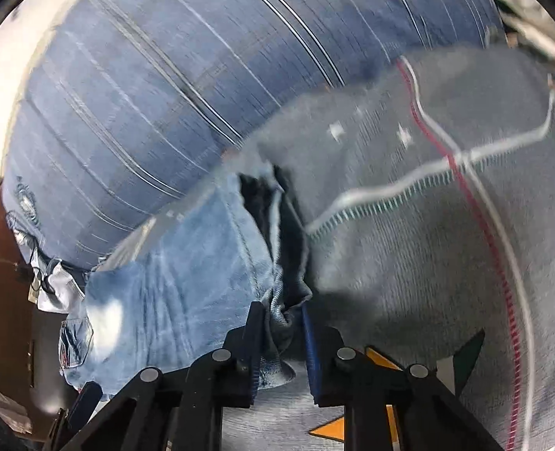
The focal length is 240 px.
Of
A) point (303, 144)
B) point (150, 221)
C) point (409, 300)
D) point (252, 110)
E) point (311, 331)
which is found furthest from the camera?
point (150, 221)

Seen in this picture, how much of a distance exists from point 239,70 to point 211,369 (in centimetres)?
30.7

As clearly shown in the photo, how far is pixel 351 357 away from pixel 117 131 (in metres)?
0.41

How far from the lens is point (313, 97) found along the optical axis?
0.27 metres

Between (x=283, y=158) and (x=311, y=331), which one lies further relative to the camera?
(x=283, y=158)

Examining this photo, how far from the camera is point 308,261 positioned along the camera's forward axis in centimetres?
16.7

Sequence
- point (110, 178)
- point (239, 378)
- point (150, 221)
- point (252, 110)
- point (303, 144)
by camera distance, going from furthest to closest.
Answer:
point (150, 221)
point (110, 178)
point (252, 110)
point (303, 144)
point (239, 378)

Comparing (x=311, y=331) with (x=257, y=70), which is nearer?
(x=311, y=331)

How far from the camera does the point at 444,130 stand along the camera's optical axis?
161 millimetres

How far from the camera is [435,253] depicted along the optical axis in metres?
0.13

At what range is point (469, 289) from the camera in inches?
4.27

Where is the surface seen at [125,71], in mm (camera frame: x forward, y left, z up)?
(237, 215, 228)

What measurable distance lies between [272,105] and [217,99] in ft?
0.24

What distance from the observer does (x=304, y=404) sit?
0.13m

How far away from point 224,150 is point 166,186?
4.83 inches

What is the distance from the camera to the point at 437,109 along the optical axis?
0.17 meters

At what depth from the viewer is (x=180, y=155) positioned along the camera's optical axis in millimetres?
332

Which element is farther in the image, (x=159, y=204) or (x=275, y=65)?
(x=159, y=204)

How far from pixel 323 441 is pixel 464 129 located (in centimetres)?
27.4

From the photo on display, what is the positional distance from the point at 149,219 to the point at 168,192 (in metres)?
0.09

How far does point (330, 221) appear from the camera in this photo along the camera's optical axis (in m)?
0.18

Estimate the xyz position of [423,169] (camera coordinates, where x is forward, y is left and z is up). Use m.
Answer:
(0.159, -0.113, 0.046)

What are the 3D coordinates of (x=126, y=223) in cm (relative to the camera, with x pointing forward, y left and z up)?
(41.7, 30.8, 1.0)
